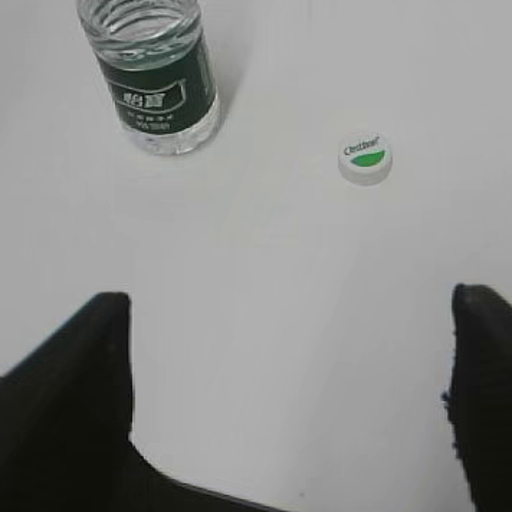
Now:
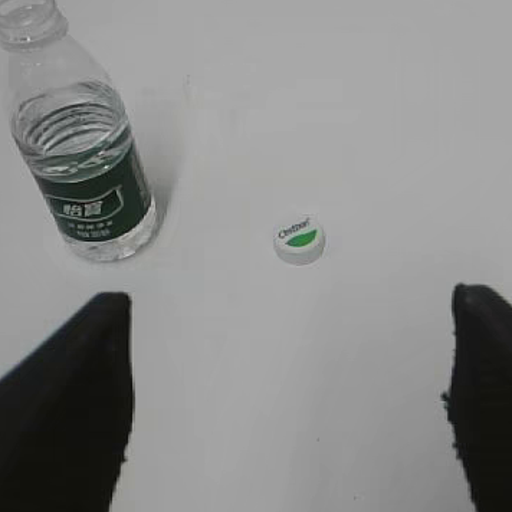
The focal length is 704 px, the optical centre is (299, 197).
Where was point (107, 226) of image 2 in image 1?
[167, 120]
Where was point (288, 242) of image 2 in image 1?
[352, 160]
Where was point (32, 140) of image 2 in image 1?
[97, 20]
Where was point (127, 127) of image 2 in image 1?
[197, 16]
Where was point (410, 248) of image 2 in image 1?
[482, 181]
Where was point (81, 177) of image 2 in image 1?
[144, 66]
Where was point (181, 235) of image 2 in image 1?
[242, 137]
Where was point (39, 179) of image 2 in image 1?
[102, 62]
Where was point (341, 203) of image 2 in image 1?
[414, 124]
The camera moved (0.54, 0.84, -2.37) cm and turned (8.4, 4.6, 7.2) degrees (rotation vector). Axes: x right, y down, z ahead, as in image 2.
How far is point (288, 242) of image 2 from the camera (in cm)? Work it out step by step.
In image 1: (352, 160)
Lens distortion: small
Corrected for the turn = (352, 160) rotated by (-8.4, -4.6, -7.2) degrees = (297, 260)
Parallax in y = 260 - 242 = 18 px
Pixels from centre = 260 - 197 = 63 px
Depth = (focal length · move down - pixels from centre · move ahead) / parallax = (704 · 0.84 - 63 · (-2.37)) / 18 = (591.36 - (-149.31)) / 18 = 740.67 / 18 = 41.1 cm
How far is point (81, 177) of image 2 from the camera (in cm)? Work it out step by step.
In image 1: (144, 66)
Lens distortion: small
Corrected for the turn = (144, 66) rotated by (-8.4, -4.6, -7.2) degrees = (77, 193)
Parallax in y = 193 - 177 = 16 px
Pixels from centre = 193 - 197 = -4 px
Depth = (focal length · move down - pixels from centre · move ahead) / parallax = (704 · 0.84 - (-4) · (-2.37)) / 16 = (591.36 - 9.48) / 16 = 581.88 / 16 = 36.4 cm
